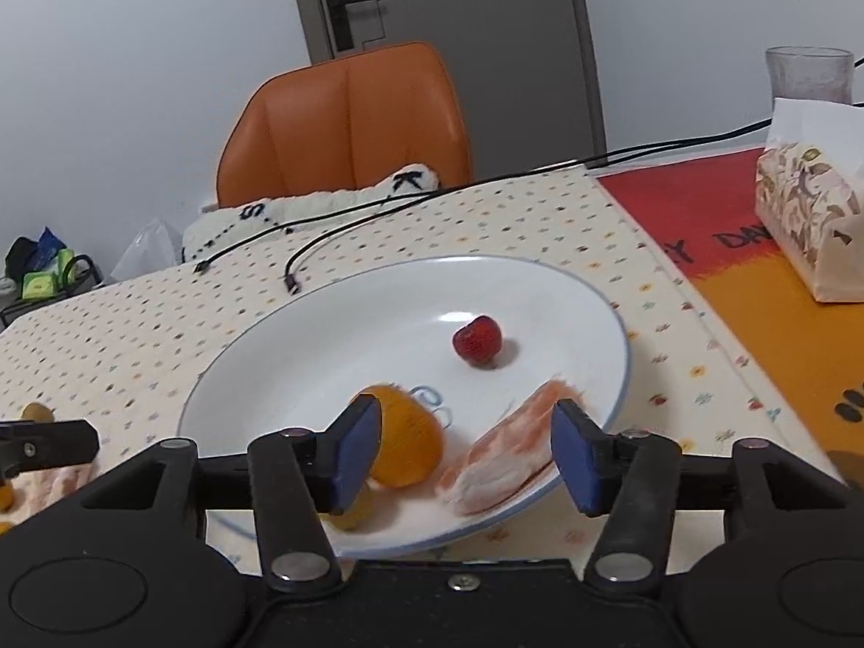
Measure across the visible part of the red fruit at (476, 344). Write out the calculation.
Physical size ≈ 2.4 cm
Endpoints: (460, 356), (499, 329)
Apparent size = √((499 − 460)² + (356 − 329)²) = 47 px
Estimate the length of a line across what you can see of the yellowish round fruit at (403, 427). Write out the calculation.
Physical size ≈ 3.8 cm
Endpoints: (400, 389), (409, 485)
Apparent size = √((409 − 400)² + (485 − 389)²) = 96 px
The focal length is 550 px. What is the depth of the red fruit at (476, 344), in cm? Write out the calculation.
Distance from the camera = focal length × physical size ÷ apparent size = 550 × 2.4 ÷ 47 = 28.1 cm
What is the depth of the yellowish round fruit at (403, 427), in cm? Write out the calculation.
Distance from the camera = focal length × physical size ÷ apparent size = 550 × 3.8 ÷ 96 = 21.8 cm
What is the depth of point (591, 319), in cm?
25.2
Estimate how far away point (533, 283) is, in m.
0.29
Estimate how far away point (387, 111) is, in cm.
87.0
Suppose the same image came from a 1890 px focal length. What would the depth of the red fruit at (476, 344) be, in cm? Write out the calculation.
Distance from the camera = focal length × physical size ÷ apparent size = 1890 × 2.4 ÷ 47 = 96.5 cm
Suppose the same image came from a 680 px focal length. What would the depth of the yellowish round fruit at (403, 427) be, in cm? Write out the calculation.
Distance from the camera = focal length × physical size ÷ apparent size = 680 × 3.8 ÷ 96 = 26.9 cm
